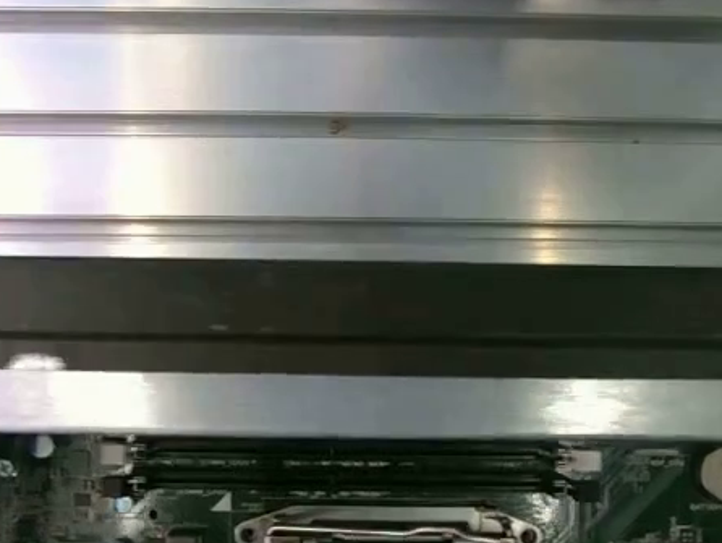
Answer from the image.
Which lies at the greater depth: pixel (564, 141) or pixel (360, 500)?
A) pixel (360, 500)
B) pixel (564, 141)
Answer:
B) pixel (564, 141)
From where the camera is, is pixel (374, 117) the more distant one compared to pixel (701, 378)?
A) Yes
B) No
Answer:
A) Yes
depth from camera for pixel (174, 359)
A) 1.5 inches
B) 2.6 inches
Answer:
B) 2.6 inches
Give me the direct distance from pixel (564, 141) to pixel (360, 500).
A) 3.2 inches
B) 1.6 inches
C) 6.1 inches
Answer:
C) 6.1 inches
Checking: how far is pixel (131, 229) from my camera right now?
A) 69.8 inches
B) 9.5 inches
C) 18.4 inches
D) 35.9 inches
Answer:
B) 9.5 inches
Estimate how far from the lens pixel (141, 125) is.
A) 9.6 inches
B) 5.5 inches
Answer:
A) 9.6 inches
